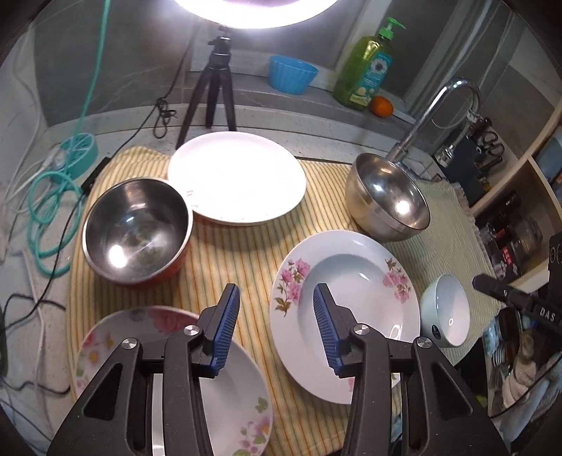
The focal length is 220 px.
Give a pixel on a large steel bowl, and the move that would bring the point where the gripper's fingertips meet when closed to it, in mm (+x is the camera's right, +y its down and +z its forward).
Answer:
[390, 196], offset (189, -96, 193)

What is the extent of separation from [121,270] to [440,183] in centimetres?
75.6

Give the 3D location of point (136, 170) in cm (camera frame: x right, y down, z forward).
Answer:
(-20.3, -9.0, 25.6)

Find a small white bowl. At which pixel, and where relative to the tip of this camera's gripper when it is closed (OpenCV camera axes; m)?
[445, 310], offset (0.267, 0.088, 0.118)

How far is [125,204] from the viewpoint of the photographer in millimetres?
186

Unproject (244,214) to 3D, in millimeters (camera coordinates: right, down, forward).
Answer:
(-40, -23, 263)

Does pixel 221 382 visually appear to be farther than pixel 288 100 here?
No

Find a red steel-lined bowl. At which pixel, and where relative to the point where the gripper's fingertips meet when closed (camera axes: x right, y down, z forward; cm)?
(135,226), offset (-15.0, -4.2, 6.4)

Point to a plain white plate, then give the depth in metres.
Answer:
(236, 176), 0.302 metres

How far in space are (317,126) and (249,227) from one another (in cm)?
35.2

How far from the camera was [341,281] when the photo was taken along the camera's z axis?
251mm

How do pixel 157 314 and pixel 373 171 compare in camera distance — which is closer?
pixel 157 314

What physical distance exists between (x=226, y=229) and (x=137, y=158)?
7.69 inches

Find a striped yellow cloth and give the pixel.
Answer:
(246, 253)

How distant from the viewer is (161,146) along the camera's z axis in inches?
13.40

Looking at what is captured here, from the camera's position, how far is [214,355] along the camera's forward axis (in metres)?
0.07

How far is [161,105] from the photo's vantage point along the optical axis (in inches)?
10.29

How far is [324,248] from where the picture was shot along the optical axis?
24.5cm

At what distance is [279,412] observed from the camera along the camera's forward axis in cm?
15.8

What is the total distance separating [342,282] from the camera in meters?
0.25

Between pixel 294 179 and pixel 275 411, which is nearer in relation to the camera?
pixel 275 411

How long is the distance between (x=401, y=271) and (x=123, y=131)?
572mm
